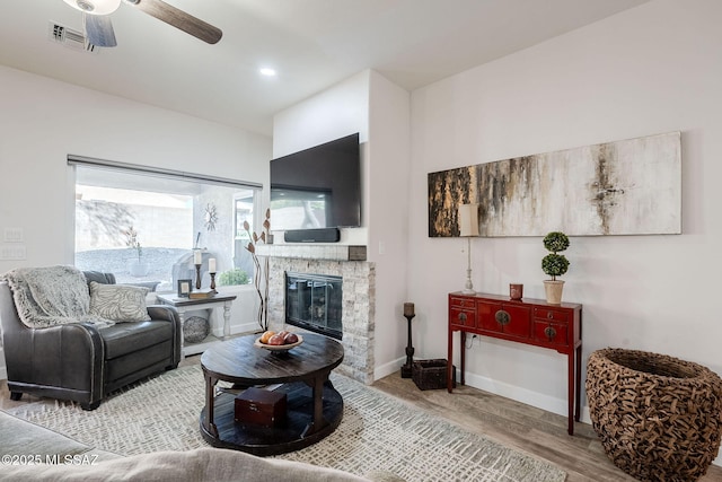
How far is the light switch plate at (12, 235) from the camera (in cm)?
306.2
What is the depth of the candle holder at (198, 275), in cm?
394.3
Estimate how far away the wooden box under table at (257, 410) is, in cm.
209.4
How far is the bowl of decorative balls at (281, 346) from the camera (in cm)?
225.0
